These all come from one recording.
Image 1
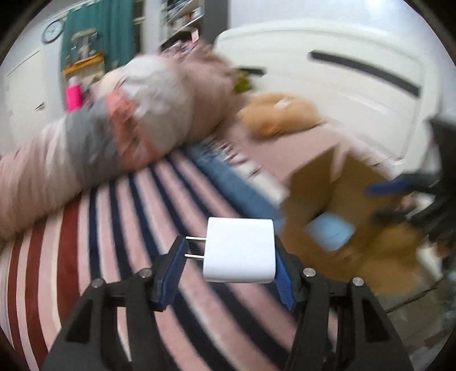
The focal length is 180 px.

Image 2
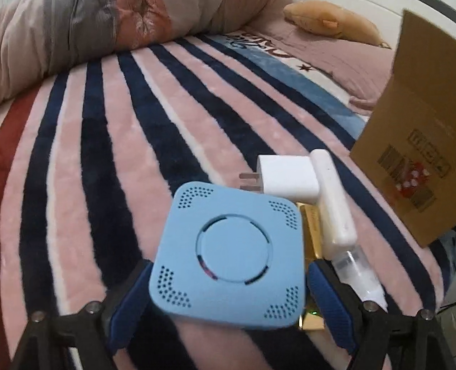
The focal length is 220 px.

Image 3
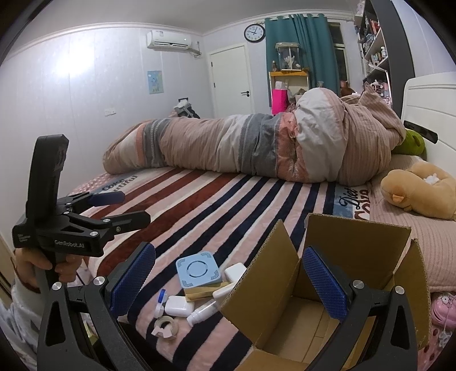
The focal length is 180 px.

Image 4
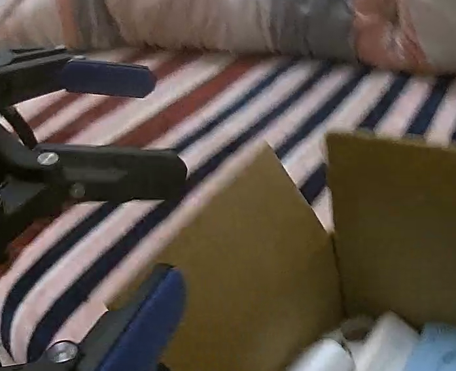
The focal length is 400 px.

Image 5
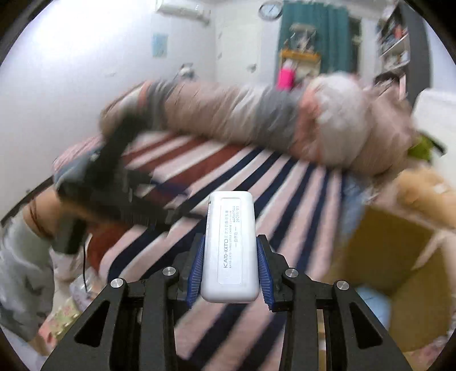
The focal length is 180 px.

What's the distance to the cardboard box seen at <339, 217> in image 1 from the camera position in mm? 296mm
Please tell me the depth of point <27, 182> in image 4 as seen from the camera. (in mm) 114mm
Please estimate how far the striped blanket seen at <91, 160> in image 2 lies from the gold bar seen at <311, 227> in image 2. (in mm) 191mm
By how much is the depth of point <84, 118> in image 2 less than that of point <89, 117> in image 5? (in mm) 1273mm
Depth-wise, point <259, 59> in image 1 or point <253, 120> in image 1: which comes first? Point <253, 120> in image 1
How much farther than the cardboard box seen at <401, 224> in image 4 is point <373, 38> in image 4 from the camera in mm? 377mm
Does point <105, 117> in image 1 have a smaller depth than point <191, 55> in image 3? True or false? True
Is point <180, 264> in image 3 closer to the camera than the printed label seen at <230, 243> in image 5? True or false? False
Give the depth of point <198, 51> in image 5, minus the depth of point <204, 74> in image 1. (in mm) 1849mm
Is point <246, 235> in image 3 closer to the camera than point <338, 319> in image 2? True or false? False
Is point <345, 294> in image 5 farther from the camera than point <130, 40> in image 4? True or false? False
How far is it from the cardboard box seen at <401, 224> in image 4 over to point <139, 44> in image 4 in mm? 841mm
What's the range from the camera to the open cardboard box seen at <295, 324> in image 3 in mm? 210mm
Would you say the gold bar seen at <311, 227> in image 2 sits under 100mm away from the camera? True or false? False
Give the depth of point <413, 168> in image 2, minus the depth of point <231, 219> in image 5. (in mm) 27mm
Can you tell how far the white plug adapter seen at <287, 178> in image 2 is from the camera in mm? 155mm
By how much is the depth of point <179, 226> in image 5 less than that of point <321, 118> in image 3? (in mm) 118mm
